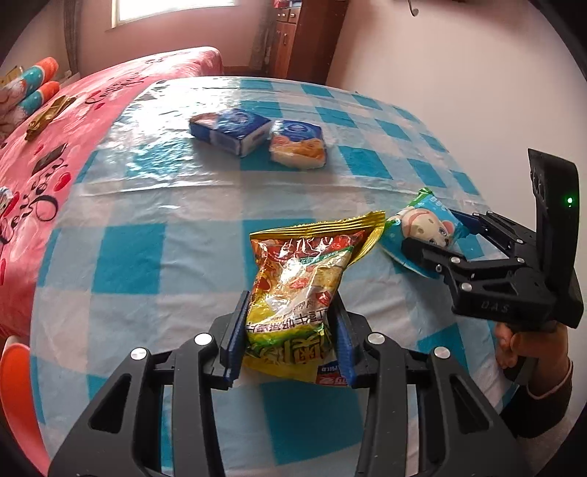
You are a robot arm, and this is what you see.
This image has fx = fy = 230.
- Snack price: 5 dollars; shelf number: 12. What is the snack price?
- The snack price is 5 dollars.
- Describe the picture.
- A black gripper is around a yellow and red snack bag on a blue and white checked table, with another gripper holding a blue packet at the right and two small packages further back.
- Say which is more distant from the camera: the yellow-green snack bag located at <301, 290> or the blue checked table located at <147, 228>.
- The blue checked table.
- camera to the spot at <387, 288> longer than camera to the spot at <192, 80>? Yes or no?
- No.
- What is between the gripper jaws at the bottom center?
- It is a shiny yellow and red snack bag.
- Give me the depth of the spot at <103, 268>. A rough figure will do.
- 12 cm.
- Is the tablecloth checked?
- Yes, the tablecloth has a blue and white checked pattern.
